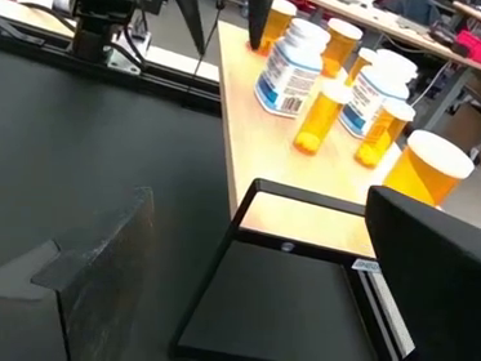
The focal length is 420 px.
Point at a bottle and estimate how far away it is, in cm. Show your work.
Position in the image: (292, 70)
Opposite edges: (271, 111), (314, 24)
Size in the image = √((314 − 271)² + (111 − 24)²) = 97 px
Actual size ≈ 8.9 cm
Depth = focal length × actual size / size in the image = 420 × 8.9 / 97 = 38.5 cm
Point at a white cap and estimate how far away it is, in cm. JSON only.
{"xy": [439, 152], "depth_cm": 29.2}
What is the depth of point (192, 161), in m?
0.544
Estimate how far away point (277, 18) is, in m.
0.504
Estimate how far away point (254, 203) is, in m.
0.278
